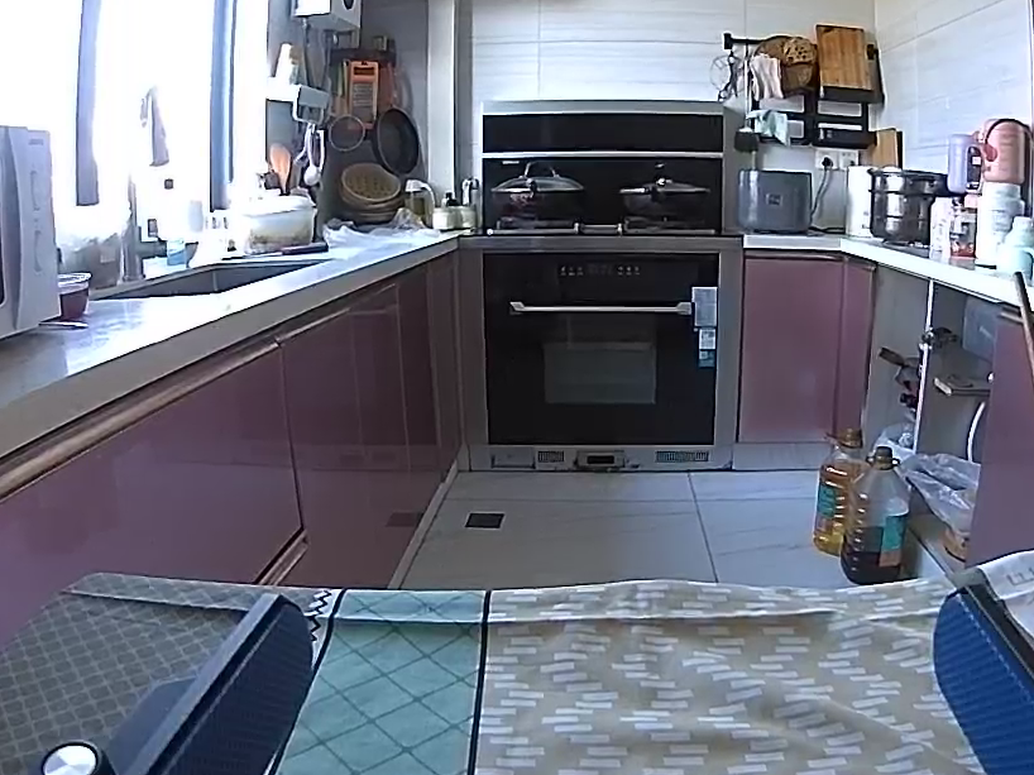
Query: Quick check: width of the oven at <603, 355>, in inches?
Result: ~34.9 in
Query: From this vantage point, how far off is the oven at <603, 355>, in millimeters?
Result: ~2508 mm
